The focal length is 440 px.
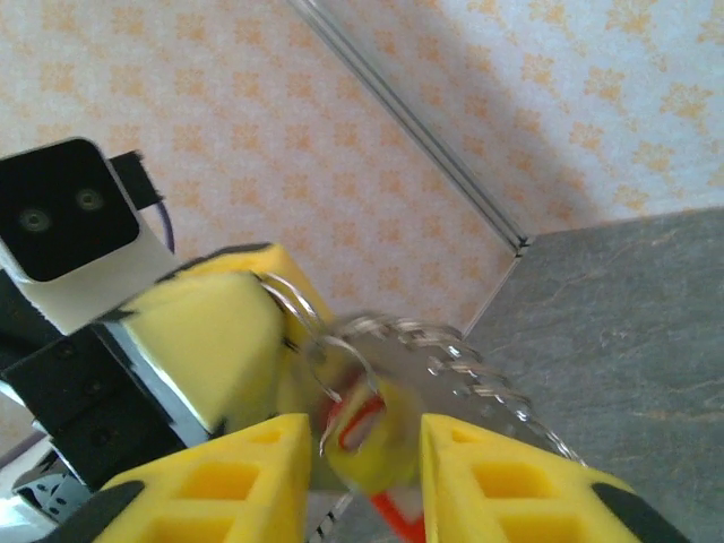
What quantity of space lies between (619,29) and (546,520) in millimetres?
604

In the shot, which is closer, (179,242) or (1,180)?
(1,180)

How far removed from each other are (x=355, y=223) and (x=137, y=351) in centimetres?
73.5

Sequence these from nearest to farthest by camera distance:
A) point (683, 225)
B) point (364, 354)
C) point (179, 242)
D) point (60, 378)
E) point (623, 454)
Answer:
point (364, 354)
point (60, 378)
point (623, 454)
point (683, 225)
point (179, 242)

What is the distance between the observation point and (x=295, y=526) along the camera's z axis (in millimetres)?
77

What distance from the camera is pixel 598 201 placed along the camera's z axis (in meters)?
0.728

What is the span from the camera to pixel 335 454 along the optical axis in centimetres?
10.8

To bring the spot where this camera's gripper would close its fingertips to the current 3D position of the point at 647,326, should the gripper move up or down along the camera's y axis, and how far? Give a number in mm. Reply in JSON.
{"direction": "down", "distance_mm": 36}

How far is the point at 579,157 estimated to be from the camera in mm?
687

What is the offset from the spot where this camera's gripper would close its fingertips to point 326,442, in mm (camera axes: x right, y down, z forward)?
(-10, 7, 14)

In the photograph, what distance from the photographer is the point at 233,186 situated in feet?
2.489

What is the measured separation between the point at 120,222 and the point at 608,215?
0.763m

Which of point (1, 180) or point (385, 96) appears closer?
point (1, 180)

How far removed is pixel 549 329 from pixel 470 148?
38.0cm

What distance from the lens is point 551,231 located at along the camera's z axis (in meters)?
0.858

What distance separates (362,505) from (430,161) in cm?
64.0

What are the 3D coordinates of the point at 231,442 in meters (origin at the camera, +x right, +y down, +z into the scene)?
(-0.023, 0.030, 0.076)

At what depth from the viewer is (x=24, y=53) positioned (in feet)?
2.139

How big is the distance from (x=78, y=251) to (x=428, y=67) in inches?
28.18

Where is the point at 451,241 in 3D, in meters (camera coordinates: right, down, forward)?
(0.176, -0.054, 0.915)

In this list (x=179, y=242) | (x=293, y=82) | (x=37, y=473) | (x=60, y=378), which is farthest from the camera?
(x=293, y=82)

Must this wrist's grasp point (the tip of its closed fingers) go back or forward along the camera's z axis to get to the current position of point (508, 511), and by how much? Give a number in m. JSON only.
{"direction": "back", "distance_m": 0.035}

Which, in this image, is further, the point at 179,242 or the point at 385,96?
the point at 385,96

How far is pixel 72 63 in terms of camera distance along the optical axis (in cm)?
67.4

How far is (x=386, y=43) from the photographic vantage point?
770 mm

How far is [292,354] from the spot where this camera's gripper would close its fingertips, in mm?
27

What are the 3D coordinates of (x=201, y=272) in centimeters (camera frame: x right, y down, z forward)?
(-5.2, 0.1, 13.8)
